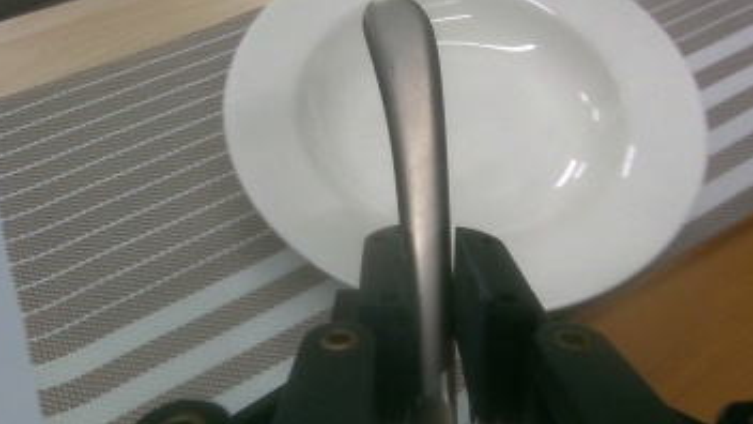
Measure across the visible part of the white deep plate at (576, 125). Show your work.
True size ~ 19.8 cm
Opposite edges: (229, 144), (704, 144)
Size in pixels = 704 - 229 = 475 px
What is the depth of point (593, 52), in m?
0.228
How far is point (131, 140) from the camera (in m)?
0.230
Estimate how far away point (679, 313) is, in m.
0.194
